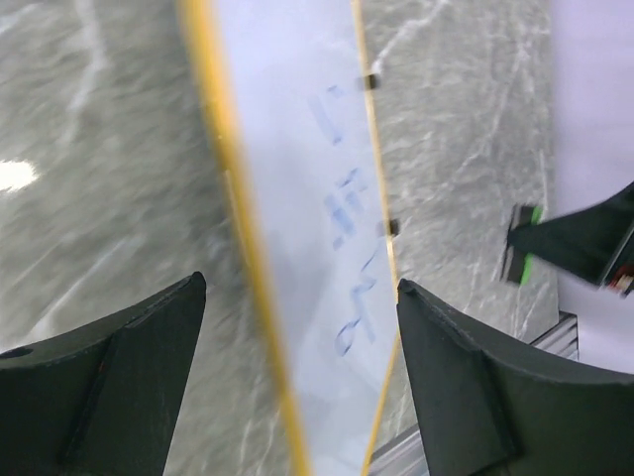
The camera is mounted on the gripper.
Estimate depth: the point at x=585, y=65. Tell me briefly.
23.7 inches from the camera.
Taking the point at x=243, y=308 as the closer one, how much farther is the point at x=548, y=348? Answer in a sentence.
I'd say 12.4 inches.
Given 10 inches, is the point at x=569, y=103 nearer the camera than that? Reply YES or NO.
NO
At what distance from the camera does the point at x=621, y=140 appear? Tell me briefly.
Looks like 23.2 inches.
